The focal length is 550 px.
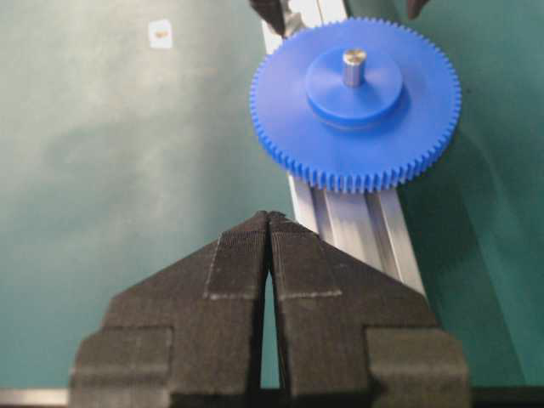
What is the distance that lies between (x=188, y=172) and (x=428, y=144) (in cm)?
16.0

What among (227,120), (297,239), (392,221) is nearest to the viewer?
(297,239)

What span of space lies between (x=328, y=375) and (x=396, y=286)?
1.06 inches

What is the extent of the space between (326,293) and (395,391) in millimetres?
24

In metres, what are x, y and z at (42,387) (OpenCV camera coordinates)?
(-0.126, 0.097, 0.306)

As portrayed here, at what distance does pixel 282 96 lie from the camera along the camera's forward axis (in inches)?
12.03

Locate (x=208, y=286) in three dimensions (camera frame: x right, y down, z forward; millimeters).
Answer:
(-11, 13, 100)

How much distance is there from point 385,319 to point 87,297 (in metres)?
0.28

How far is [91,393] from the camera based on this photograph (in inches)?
3.03

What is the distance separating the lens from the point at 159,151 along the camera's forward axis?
376mm

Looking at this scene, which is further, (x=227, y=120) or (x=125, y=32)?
(x=125, y=32)

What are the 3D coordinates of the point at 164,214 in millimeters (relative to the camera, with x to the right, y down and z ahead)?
(-66, 2, 352)

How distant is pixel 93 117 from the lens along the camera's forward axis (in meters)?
0.40

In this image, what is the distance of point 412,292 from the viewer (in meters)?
0.10

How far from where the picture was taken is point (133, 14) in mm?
444

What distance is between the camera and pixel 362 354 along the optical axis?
0.08 meters

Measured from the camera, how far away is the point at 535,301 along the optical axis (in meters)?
0.30

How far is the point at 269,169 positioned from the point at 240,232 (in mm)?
227

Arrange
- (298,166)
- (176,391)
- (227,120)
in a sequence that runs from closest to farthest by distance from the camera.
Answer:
1. (176,391)
2. (298,166)
3. (227,120)

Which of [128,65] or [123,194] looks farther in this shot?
[128,65]

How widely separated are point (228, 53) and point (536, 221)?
241 millimetres

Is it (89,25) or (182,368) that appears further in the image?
(89,25)

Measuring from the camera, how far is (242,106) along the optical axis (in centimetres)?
38.6
